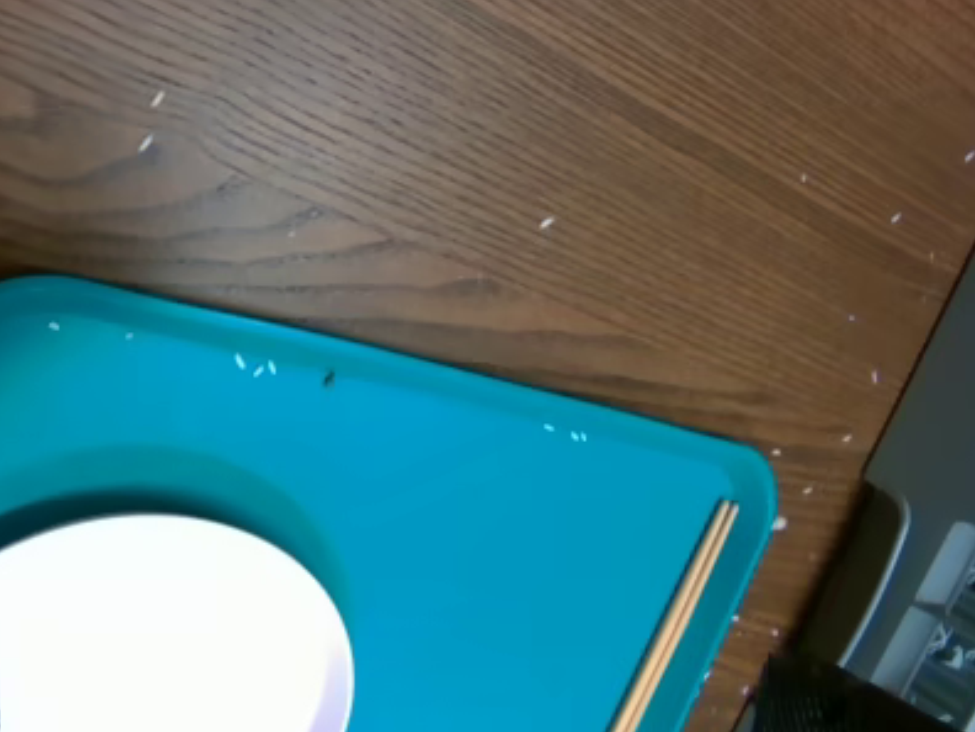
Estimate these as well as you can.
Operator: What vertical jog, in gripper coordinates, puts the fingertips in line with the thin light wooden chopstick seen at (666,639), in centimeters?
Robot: 24.0 centimeters down.
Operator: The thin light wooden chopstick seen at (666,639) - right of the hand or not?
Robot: Yep.
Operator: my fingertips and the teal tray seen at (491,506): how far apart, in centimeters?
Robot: 27.3 centimeters.
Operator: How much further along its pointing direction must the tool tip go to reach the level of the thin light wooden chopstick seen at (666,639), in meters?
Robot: 0.262 meters.
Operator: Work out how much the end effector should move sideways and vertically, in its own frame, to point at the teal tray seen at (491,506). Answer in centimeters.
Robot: 5.1 centimeters right, then 13.3 centimeters down.
